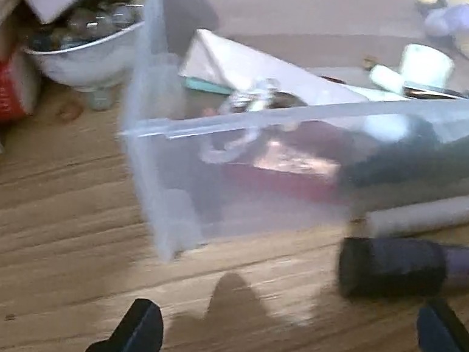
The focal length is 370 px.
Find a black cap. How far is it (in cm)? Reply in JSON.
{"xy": [390, 265], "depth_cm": 14.8}
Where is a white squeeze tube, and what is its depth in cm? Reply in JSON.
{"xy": [413, 218], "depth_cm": 17.8}
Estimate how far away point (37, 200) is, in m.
0.179
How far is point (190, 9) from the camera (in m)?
0.221
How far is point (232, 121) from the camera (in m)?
0.116
